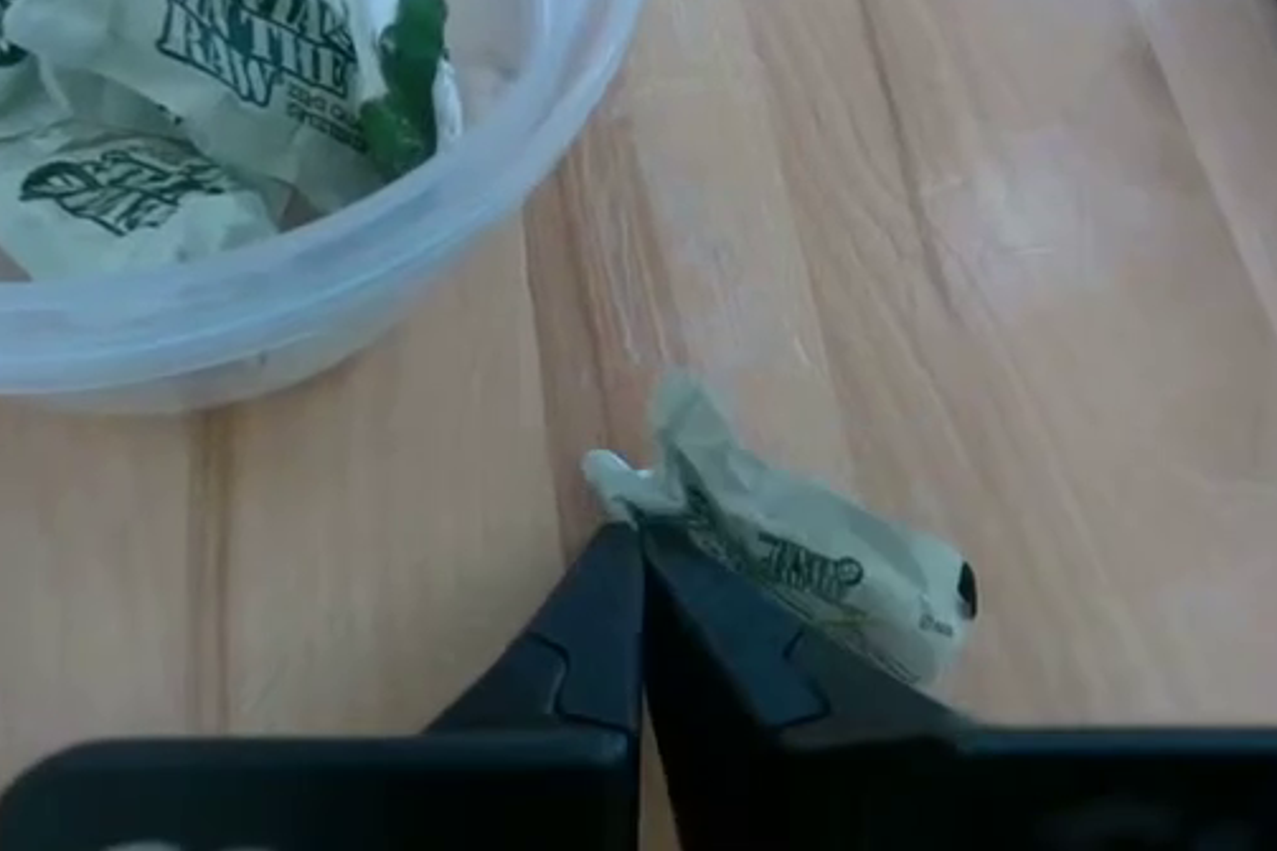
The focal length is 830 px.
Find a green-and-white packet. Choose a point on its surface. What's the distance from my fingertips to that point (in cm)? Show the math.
Where the fingertips would meet: at (629, 552), depth ~ 11.0 cm
Green-and-white packet: at (877, 580), depth ~ 9.4 cm
Forward = object depth - fingertip depth = 9.4 - 11.0 = -1.6 cm
Right of the fingertips ~ 2.7 cm
Down from the fingertips ~ 0.1 cm
Straight-line distance = sqrt(forward**2 + right**2 + down**2) = sqrt((-1.6)**2 + 2.7**2 + 0.1**2) = 3.1 cm
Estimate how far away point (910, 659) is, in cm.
9.7
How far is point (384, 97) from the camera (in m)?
0.09
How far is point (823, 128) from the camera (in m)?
0.14
